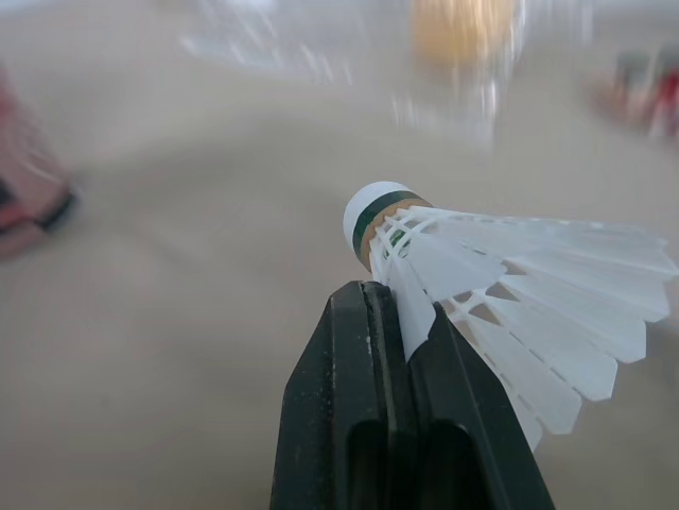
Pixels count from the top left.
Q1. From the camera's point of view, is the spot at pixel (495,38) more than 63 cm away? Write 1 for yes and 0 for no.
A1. 0

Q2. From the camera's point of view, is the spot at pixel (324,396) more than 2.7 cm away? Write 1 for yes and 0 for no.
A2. 1

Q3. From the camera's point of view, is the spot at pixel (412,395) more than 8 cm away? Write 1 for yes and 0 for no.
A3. 0

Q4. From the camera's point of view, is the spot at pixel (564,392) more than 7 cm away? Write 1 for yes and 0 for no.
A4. 1

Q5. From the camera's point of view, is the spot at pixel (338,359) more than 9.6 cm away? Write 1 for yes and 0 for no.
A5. 0

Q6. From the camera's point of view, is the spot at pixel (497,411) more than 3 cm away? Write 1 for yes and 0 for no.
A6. 1

